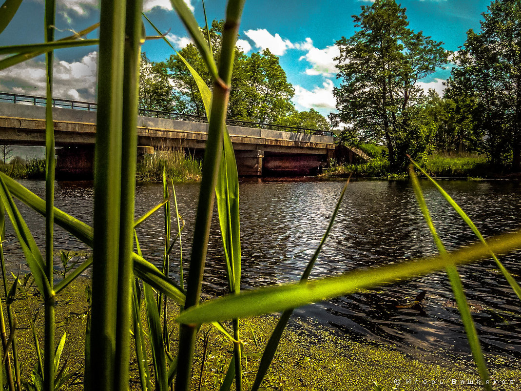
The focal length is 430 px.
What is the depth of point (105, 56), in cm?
63.3
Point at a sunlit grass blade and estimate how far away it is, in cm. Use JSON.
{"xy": [179, 236], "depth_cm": 74.8}
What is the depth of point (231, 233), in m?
0.680
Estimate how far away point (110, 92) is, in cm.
63.3
